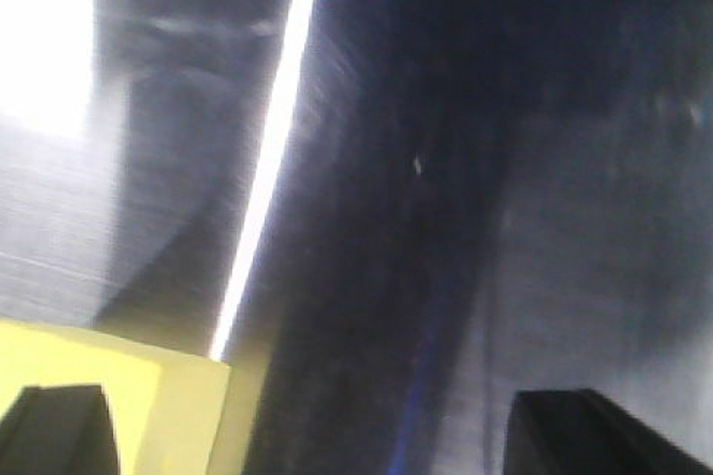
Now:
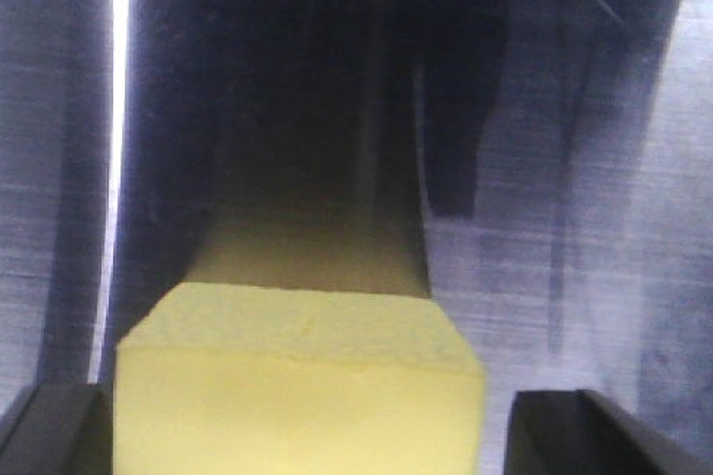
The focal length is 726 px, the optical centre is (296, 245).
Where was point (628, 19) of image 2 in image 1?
[372, 228]
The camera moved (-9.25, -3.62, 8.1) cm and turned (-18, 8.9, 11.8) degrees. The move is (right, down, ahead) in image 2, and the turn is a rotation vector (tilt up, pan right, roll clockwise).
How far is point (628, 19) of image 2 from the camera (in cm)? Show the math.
Same point in image 1: (372, 228)
Lens distortion: small
Corrected for the turn = (372, 228) rotated by (18, -8.9, -11.8) degrees = (230, -13)
Shift in x = 230 − 628 = -398 px
Pixels from centre = 230 − 296 = -66 px
Depth = (focal length × move right − pixels from centre × move ahead) / shift = (726 × (-9.25) − (-66) × 8.1) / (-398) = (-6715.5 − (-534.6)) / (-398) = -6180.9 / (-398) = 15.5 cm
